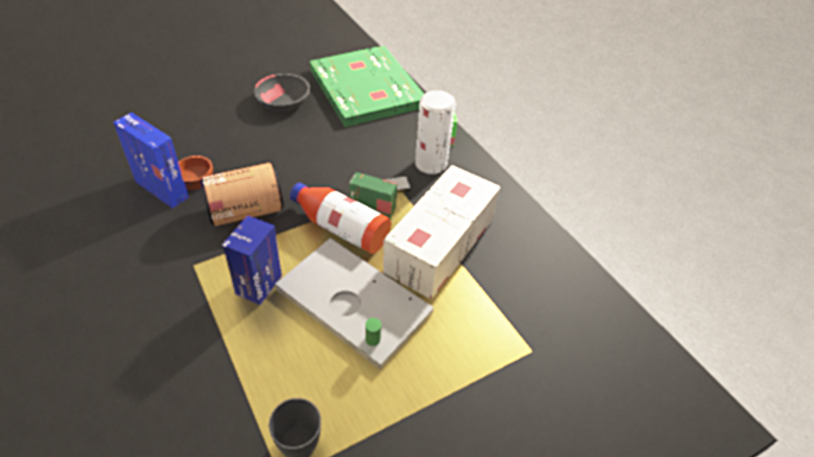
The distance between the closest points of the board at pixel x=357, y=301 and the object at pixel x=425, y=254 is 9 millimeters.
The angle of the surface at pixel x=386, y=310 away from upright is 90°.
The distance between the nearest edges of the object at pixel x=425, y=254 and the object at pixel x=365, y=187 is 50 millimeters.
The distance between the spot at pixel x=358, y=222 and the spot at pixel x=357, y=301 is 112 millimeters.
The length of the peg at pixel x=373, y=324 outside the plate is 33 millimeters.
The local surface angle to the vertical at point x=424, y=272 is 0°.
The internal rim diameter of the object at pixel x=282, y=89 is 95 millimeters.
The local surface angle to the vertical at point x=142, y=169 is 0°.
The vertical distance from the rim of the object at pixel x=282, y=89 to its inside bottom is 28 millimeters.
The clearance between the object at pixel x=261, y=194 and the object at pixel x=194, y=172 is 36 millimeters.
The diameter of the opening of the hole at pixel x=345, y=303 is 42 millimeters.
